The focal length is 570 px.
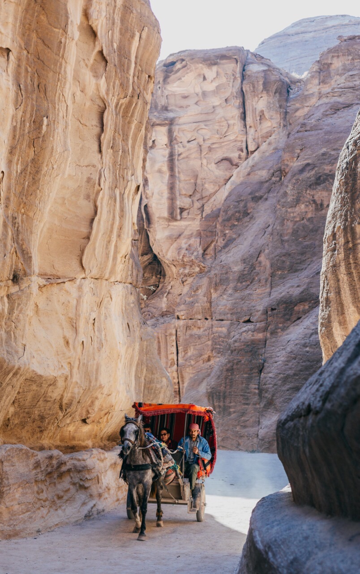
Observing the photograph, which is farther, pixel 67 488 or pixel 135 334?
pixel 135 334

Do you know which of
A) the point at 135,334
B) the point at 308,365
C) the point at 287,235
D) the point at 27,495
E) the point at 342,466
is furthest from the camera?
the point at 287,235

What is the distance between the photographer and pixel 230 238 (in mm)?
25641

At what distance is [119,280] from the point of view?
1188cm

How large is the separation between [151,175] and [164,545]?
23856 mm

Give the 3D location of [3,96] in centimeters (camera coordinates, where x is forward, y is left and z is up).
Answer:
(801, 249, 269)

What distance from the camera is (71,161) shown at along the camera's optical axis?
10.3 metres

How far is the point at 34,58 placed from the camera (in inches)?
346

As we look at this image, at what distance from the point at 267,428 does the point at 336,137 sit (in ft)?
37.6

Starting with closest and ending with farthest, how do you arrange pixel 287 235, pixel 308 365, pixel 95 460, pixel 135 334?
pixel 95 460 < pixel 135 334 < pixel 308 365 < pixel 287 235

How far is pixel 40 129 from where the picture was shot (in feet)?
28.8

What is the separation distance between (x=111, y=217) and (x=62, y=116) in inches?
96.7

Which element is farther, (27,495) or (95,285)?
(95,285)

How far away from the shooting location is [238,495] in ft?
42.9

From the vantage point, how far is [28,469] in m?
8.45

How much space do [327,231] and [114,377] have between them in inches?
196

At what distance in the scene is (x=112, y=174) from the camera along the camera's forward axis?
11289 millimetres

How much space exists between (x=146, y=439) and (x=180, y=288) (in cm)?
2045

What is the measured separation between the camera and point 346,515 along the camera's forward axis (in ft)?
9.66

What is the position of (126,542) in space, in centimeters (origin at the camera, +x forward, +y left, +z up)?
(795, 76, -359)

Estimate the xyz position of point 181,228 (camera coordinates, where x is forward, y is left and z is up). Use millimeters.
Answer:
(29250, -58, 3021)

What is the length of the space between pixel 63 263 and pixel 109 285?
1413 millimetres

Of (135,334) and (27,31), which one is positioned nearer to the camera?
(27,31)
